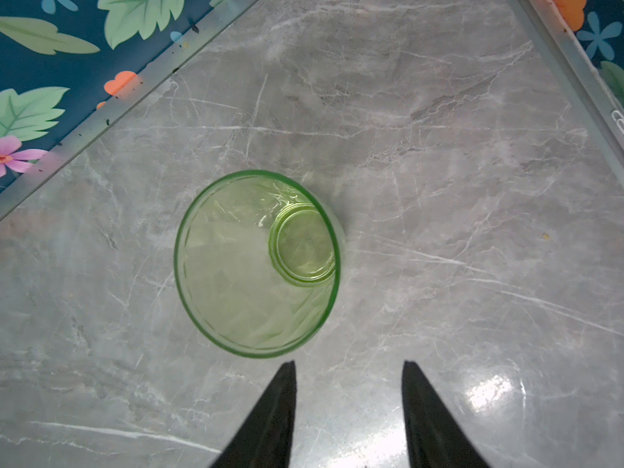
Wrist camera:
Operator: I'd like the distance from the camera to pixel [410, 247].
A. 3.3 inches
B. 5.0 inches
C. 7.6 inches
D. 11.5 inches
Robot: C. 7.6 inches
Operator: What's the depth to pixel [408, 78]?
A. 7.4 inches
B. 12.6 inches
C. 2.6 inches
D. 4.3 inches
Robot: A. 7.4 inches
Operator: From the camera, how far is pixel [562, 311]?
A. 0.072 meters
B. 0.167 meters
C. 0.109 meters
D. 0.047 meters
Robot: B. 0.167 meters
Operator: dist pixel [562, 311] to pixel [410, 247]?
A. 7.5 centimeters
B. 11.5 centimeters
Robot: B. 11.5 centimeters
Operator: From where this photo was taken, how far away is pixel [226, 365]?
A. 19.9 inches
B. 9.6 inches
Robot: B. 9.6 inches
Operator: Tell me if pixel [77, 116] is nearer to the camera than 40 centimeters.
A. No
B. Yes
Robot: B. Yes
